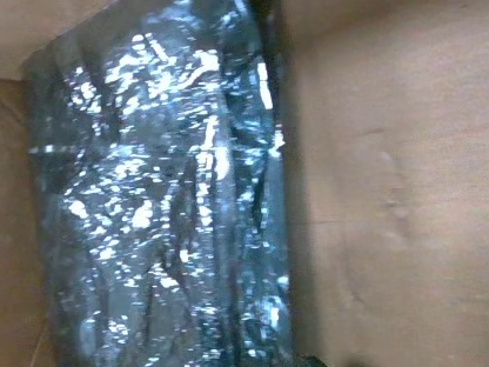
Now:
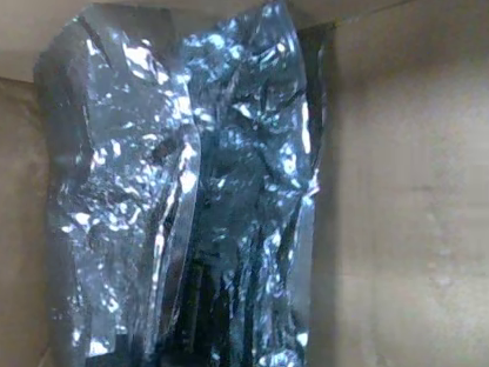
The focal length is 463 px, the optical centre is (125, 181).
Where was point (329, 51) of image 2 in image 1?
[279, 14]
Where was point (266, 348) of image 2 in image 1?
[251, 298]
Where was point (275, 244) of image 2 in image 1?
[248, 200]
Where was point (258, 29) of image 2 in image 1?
[210, 0]
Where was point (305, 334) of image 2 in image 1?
[285, 279]
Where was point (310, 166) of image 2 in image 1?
[273, 122]
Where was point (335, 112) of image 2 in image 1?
[290, 70]
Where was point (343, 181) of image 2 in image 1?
[305, 136]
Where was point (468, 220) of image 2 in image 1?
[419, 154]
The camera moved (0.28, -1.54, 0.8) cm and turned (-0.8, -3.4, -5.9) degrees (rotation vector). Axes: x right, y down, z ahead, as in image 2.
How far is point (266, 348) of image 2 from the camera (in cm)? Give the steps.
In image 1: (251, 298)
Lens distortion: small
Without the rotation = (251, 298) rotated by (0.8, 3.4, 5.9) degrees = (268, 307)
Shift in y = 307 - 348 = -41 px
Pixels from centre = 307 - 181 = 126 px
Depth = (focal length * move down - pixels from centre * move ahead) / shift = (463 * (-1.54) - 126 * 0.8) / (-41) = (-713.02 - 100.8) / (-41) = -813.82 / (-41) = 19.8 cm
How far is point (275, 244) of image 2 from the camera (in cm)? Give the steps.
In image 1: (248, 200)
Lens distortion: small
Without the rotation = (248, 200) rotated by (0.8, 3.4, 5.9) degrees = (275, 208)
Shift in y = 208 - 244 = -36 px
Pixels from centre = 208 - 181 = 27 px
Depth = (focal length * move down - pixels from centre * move ahead) / shift = (463 * (-1.54) - 27 * 0.8) / (-36) = (-713.02 - 21.6) / (-36) = -734.62 / (-36) = 20.4 cm
